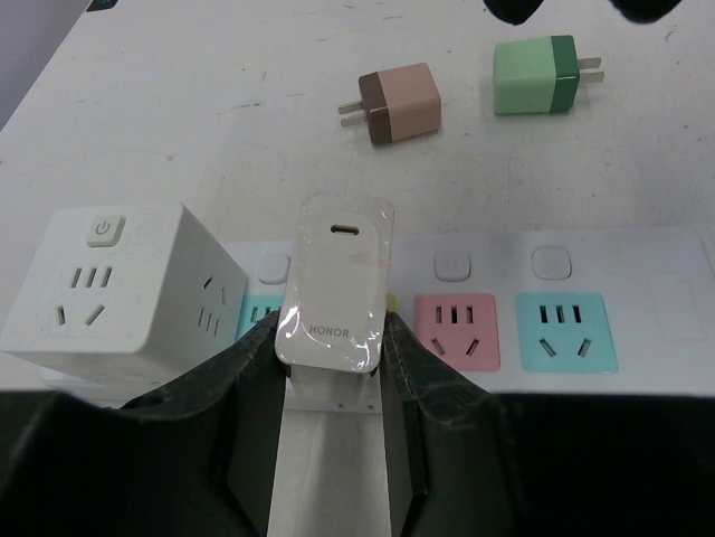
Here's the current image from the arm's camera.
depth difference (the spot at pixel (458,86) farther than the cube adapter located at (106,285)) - 142 mm
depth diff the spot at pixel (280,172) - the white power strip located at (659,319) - 117 mm
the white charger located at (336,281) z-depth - 123 mm
